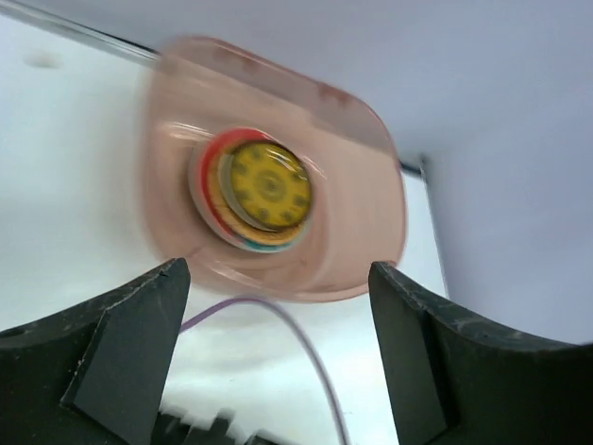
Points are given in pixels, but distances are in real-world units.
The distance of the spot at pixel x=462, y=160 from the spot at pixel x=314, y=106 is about 53 cm.
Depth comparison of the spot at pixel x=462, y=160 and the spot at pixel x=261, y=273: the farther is the spot at pixel x=462, y=160.
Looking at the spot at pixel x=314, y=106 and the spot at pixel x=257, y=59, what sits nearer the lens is the spot at pixel x=257, y=59.
